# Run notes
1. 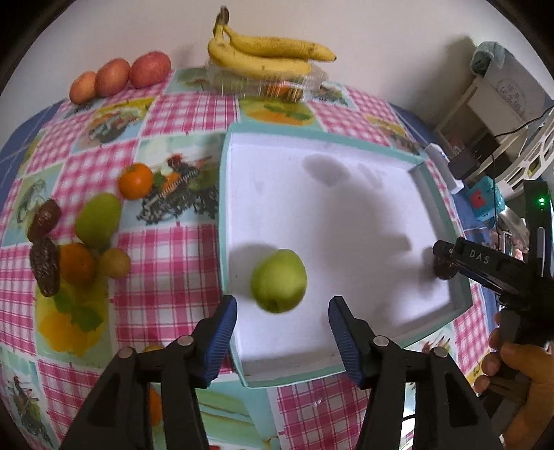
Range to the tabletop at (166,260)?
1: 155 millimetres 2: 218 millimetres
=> 1
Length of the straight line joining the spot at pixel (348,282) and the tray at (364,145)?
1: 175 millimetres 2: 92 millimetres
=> 1
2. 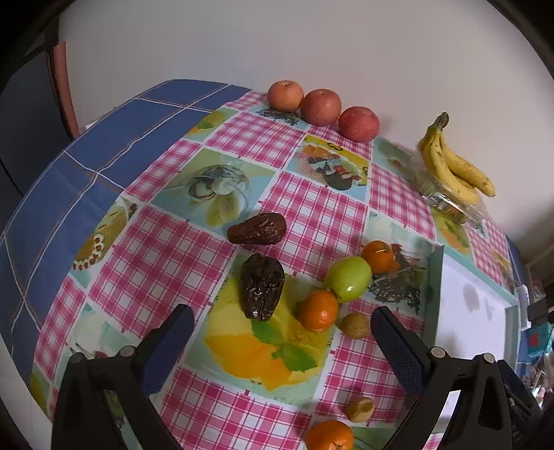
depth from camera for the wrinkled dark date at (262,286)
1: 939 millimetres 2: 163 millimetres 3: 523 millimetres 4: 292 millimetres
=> 2
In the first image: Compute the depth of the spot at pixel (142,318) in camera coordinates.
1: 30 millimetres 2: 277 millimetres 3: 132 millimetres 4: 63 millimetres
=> 3
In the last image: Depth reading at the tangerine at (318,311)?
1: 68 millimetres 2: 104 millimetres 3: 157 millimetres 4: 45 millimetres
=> 3
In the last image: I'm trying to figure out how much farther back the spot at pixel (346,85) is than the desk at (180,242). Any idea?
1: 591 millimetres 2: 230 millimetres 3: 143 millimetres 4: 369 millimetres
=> 3
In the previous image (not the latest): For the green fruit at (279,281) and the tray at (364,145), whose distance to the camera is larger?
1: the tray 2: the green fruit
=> 1
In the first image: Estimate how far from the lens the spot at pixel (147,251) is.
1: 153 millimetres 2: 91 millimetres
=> 1
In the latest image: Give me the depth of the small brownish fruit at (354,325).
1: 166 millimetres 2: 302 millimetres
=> 1
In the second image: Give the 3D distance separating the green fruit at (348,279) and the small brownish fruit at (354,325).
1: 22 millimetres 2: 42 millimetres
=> 2
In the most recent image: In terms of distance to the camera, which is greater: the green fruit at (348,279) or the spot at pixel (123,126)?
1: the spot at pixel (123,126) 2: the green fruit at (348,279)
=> 1
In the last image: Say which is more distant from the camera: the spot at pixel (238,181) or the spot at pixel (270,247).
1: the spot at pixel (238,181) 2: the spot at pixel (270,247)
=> 1
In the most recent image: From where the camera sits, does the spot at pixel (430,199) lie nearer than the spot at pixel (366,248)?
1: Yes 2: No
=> 2
